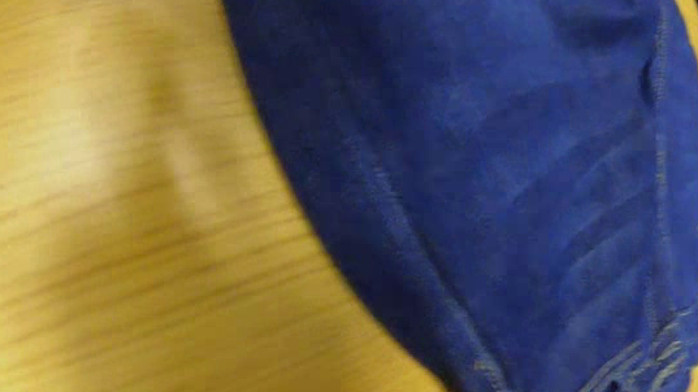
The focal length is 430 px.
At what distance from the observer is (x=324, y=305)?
100mm

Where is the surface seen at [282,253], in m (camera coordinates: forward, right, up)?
(0.096, -0.016, -0.015)

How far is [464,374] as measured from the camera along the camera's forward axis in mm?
112

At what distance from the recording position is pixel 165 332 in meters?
0.082

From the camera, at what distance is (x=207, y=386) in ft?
0.277

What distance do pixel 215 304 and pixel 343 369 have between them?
40mm

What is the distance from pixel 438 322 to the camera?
10.8 cm

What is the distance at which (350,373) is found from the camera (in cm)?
10.2

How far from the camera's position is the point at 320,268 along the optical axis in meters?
0.100

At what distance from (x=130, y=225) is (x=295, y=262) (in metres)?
0.041

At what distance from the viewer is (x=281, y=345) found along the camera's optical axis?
3.71 inches

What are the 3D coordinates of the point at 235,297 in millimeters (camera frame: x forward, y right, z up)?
(90, -27, -25)

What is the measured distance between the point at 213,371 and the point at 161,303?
2.1cm

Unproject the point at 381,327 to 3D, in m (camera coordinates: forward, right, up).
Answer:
(0.108, 0.007, -0.040)

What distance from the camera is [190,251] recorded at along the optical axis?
0.282ft
